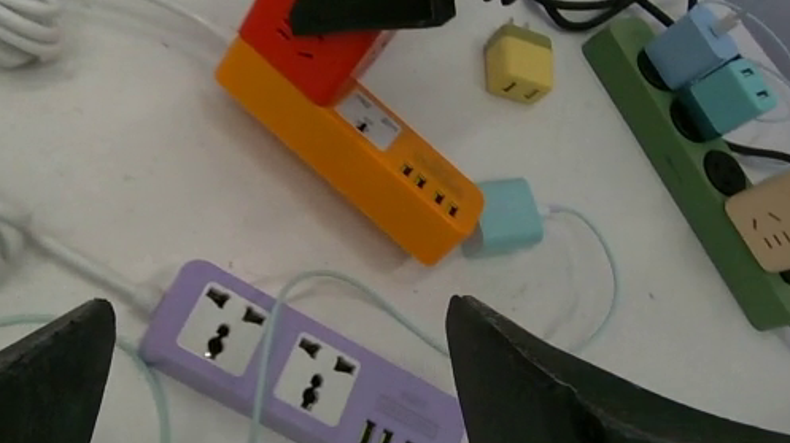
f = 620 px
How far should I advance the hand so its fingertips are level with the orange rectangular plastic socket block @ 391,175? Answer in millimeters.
136 mm from the fingertips.
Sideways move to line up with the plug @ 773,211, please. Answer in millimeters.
Maybe 305 mm to the right.
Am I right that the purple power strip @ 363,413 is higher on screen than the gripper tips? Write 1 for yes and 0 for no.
0.
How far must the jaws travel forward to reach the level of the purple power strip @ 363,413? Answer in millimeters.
I'd say 39 mm.
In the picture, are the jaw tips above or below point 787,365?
The jaw tips appear above point 787,365 in the picture.
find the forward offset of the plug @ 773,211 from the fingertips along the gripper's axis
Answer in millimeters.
Approximately 178 mm.
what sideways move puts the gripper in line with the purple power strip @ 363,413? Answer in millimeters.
Something like 31 mm to the right.
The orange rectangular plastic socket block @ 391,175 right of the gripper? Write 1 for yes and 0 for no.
1
